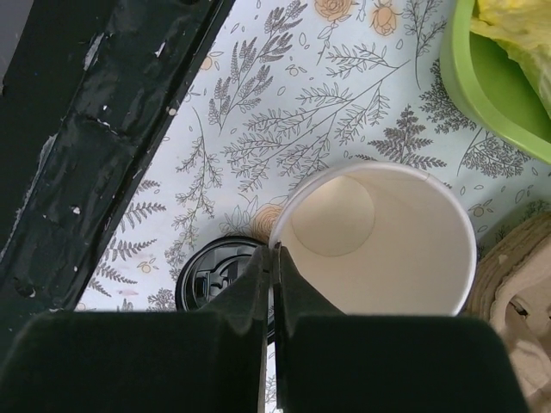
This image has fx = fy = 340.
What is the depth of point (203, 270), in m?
0.27
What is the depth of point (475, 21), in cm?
17.0
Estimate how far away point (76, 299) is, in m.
0.30
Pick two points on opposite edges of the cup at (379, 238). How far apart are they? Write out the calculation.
Actual size: about 8.7 cm
Opposite edges: (270, 238), (474, 238)
Size in the image = 474 - 270 = 204 px
